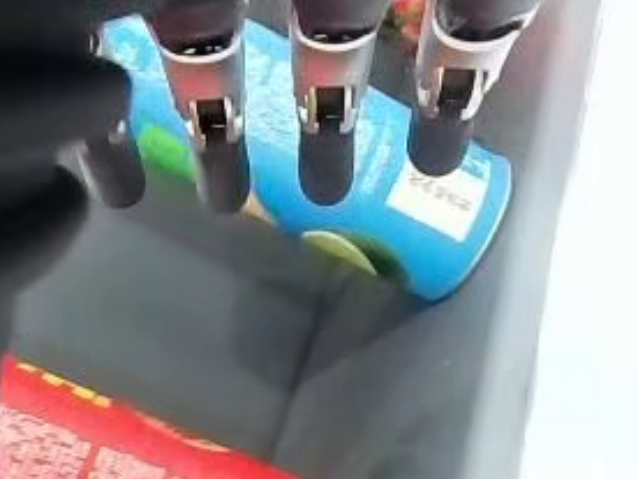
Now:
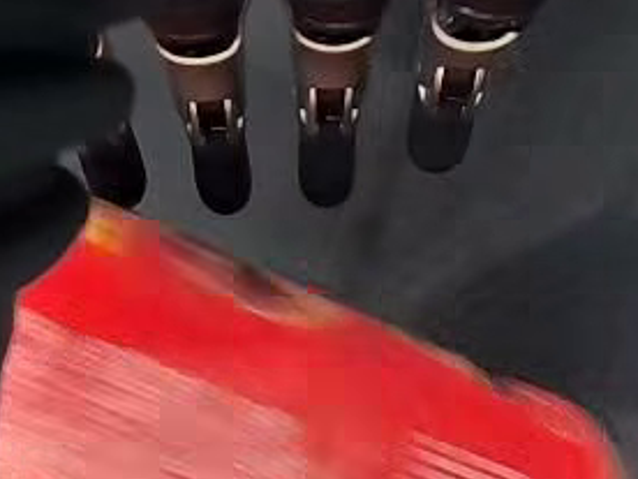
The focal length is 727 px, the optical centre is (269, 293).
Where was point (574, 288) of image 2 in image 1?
out of view
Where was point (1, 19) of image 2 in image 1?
on the gripper
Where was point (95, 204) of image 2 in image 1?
on the gripper
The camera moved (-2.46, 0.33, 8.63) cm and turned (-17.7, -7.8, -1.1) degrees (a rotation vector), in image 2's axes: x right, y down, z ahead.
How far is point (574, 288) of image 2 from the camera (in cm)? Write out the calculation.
In image 1: out of view, so can't triangulate
Depth by eye ≈ 23.9 cm
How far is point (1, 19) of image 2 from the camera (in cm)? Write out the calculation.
In image 1: it moves with the camera, so can't triangulate
Depth by eye ≈ 5.1 cm
